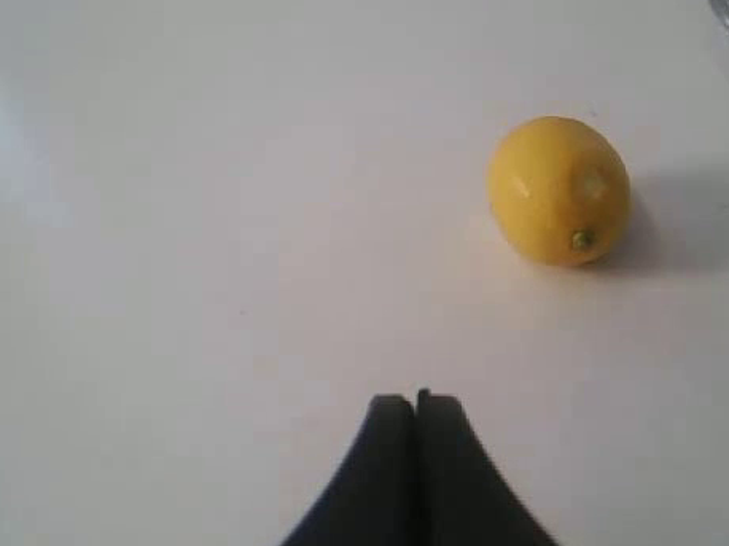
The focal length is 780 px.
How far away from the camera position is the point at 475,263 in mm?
324

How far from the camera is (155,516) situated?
26.1 centimetres

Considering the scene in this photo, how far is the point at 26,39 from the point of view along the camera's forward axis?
561mm

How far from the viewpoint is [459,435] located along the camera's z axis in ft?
0.336

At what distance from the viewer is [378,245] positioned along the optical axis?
34.1cm

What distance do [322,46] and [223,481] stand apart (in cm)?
30.4

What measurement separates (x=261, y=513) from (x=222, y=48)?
33.8 cm

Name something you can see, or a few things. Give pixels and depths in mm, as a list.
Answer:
- lemon [561,190]: 278 mm

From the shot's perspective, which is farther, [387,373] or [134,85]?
[134,85]

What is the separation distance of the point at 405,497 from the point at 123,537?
19.5 centimetres

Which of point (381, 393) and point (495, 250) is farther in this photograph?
point (495, 250)

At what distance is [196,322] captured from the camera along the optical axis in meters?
0.323

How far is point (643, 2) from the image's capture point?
18.17 inches

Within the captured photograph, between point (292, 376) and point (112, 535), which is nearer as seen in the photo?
point (112, 535)

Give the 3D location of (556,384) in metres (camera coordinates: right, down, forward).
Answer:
(0.067, 0.039, 0.273)

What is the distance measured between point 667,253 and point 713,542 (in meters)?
0.123

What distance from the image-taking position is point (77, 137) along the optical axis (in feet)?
1.469

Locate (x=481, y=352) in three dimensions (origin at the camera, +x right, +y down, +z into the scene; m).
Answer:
(0.043, 0.029, 0.289)
